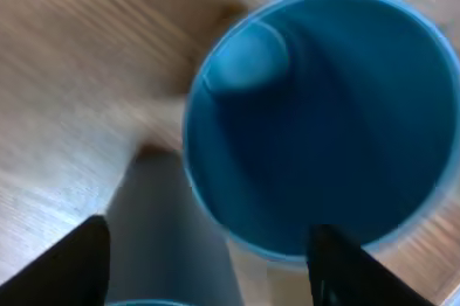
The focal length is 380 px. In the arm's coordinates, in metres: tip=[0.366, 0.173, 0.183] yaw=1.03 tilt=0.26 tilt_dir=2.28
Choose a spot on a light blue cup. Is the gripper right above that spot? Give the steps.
Light blue cup: pixel (365, 160)
Spot straight below the gripper: (190, 90)
Error right in the image ≈ 0.077 m
Error up in the image ≈ -0.010 m
Image right, in the arm's axes = (cos(yaw), sin(yaw)) = (cos(1.03), sin(1.03)) = (0.515, 0.857)
Image up, in the arm's axes = (-sin(yaw), cos(yaw)) = (-0.857, 0.515)
Move = error right × image right + error up × image up = 0.077 × (0.515, 0.857) + (-0.010) × (-0.857, 0.515) = (0.048, 0.061) m
Target = tip + move = (0.366, 0.173) + (0.048, 0.061) = (0.414, 0.234) m
Distance to move = √(0.048² + 0.061²) = 0.078 m
Lined up (within 0.02 m)? 0.078 ≥ 0.02, so no
